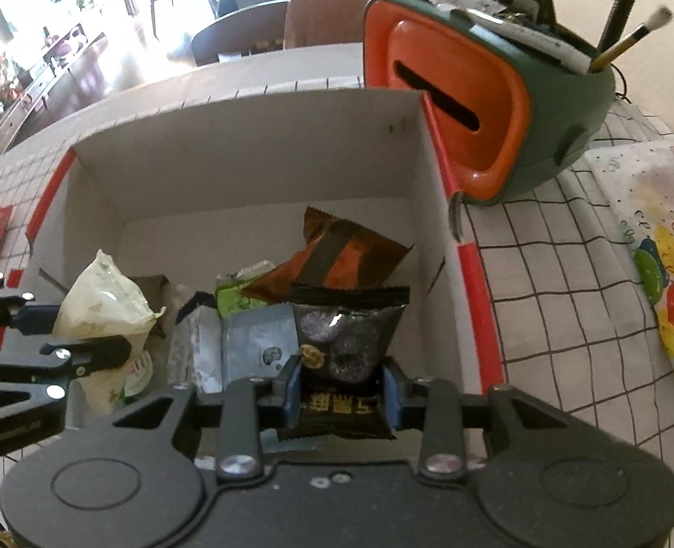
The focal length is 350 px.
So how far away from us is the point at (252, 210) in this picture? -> 28.7 centimetres
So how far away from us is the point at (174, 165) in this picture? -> 24.6 centimetres
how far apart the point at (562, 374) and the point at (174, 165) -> 33.8 centimetres
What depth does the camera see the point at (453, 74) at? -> 20.9 centimetres
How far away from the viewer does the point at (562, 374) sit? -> 21.0 centimetres
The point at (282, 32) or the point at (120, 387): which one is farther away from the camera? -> the point at (282, 32)
